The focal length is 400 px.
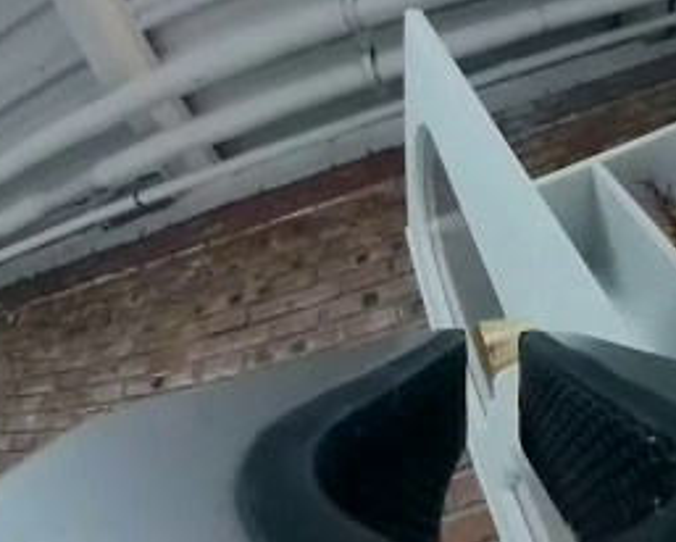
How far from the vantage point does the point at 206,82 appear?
3.292 ft

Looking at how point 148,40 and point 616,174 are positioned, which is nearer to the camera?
point 616,174

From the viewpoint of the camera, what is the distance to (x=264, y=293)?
104.9 cm

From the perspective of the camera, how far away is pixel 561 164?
0.860m

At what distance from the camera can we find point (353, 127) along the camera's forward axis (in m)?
1.125

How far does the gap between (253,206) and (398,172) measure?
0.466m

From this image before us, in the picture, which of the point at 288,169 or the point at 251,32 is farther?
the point at 288,169

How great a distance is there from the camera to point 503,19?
2.733 feet

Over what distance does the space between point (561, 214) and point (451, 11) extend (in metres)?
0.971

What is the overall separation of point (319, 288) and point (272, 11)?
917 mm

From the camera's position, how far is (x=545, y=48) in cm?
94.1

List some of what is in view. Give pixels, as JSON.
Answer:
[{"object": "door", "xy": [451, 180]}, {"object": "small brass knob", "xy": [495, 348]}]

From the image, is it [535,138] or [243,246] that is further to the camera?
[243,246]

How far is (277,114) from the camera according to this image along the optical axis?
1051 millimetres

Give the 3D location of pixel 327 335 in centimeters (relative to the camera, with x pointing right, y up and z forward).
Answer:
(-2.4, -13.5, 90.1)

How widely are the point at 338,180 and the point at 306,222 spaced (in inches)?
6.55

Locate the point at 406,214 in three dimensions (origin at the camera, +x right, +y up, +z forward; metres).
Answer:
(0.167, 0.138, 1.008)

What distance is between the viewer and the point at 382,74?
952mm
